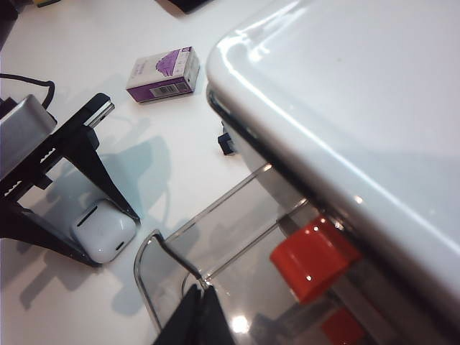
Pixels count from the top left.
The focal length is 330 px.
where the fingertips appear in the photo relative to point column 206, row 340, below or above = above
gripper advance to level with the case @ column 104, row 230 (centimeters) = 13.7
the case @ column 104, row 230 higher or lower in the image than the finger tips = higher
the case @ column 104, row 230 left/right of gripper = left
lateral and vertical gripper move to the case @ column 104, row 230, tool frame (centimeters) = left: 9.9, down: 9.7
